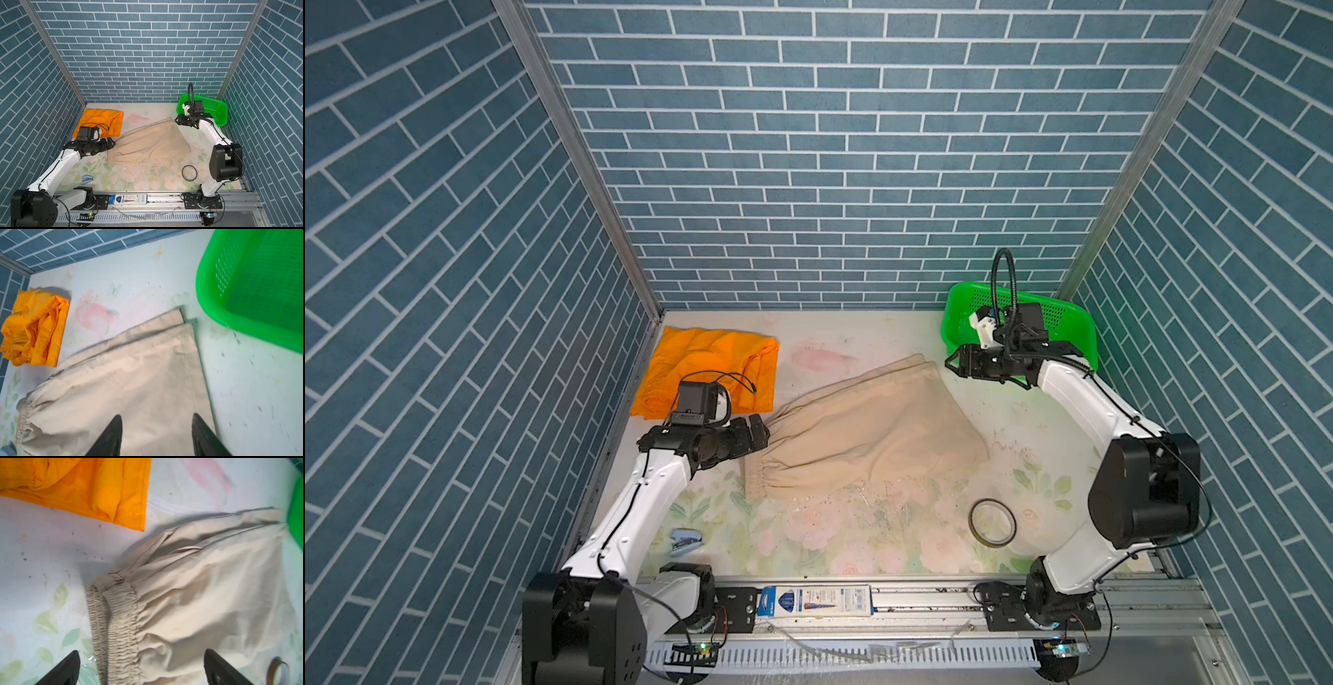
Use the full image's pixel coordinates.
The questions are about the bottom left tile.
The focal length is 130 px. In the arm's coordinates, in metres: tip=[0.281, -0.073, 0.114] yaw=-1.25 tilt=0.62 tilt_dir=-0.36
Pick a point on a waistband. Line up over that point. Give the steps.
Waistband: at (114, 615)
Spot straight below the gripper: (119, 627)
Offset right in the picture ≈ -0.007 m
Offset up in the picture ≈ 0.015 m
Picture right, in the arm's axes = (cos(yaw), sin(yaw)) = (cos(-1.25), sin(-1.25)) = (0.315, -0.949)
Picture up, in the arm's axes = (-sin(yaw), cos(yaw)) = (0.949, 0.315)
Move = offset right × picture right + offset up × picture up = -0.007 × (0.315, -0.949) + 0.015 × (0.949, 0.315) = (0.012, 0.011) m
New position = tip + move = (0.281, -0.073) + (0.012, 0.011) = (0.293, -0.062) m
Length of the move = √(0.012² + 0.011²) = 0.016 m
Lined up before the move (within 0.02 m)? 0.016 < 0.02, so yes
